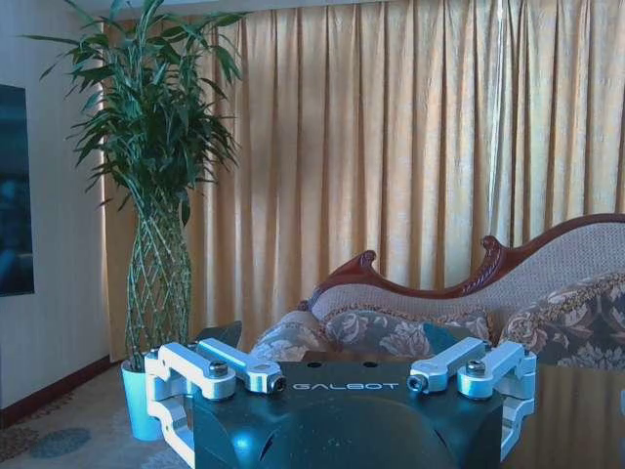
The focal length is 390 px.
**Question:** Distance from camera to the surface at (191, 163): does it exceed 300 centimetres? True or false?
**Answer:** false

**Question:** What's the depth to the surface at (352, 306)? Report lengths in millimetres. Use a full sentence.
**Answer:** The depth of the surface at (352, 306) is 1669 millimetres.

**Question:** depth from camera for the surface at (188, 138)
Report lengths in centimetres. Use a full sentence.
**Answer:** The surface at (188, 138) lies at roughly 176.3 centimetres from the camera.

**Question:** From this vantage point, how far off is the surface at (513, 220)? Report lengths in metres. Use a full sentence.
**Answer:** The surface at (513, 220) lies at roughly 2.270 metres from the camera.

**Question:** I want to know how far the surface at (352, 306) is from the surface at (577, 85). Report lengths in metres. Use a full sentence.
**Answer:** The estimated distance from the surface at (577, 85) to the surface at (352, 306) is 1.868 metres.

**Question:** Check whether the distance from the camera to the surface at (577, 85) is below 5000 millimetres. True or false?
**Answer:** true

